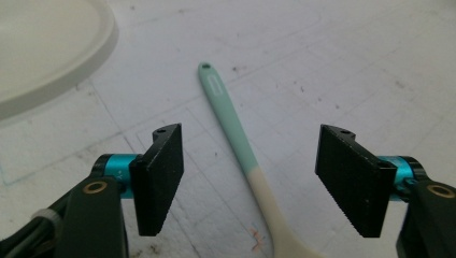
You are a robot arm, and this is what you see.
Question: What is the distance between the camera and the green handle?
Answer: 174 mm

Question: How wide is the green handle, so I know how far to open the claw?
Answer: 13 mm

